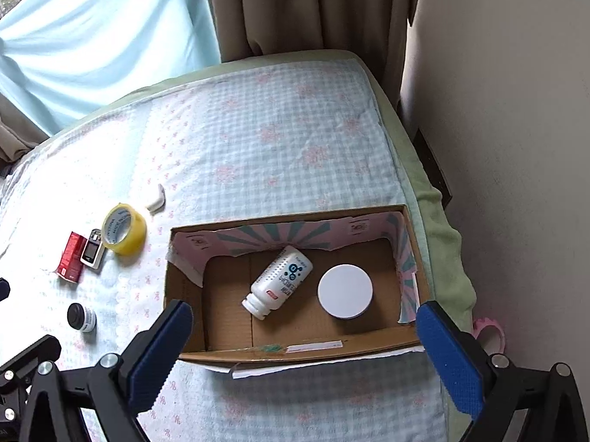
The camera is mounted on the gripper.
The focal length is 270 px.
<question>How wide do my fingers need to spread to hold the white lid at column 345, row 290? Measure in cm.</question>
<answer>It measures about 6.9 cm.</answer>
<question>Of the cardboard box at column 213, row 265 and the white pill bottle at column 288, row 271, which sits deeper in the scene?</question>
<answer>I think the cardboard box.</answer>
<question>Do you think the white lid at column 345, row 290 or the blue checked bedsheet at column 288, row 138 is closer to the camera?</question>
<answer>The white lid sits closer.</answer>
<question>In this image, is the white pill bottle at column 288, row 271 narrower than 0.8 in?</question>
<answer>No.</answer>
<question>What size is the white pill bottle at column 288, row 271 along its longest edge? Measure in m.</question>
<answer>It measures roughly 0.106 m.</answer>
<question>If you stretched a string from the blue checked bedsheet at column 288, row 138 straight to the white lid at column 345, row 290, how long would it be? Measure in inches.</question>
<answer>Close to 12.6 in.</answer>
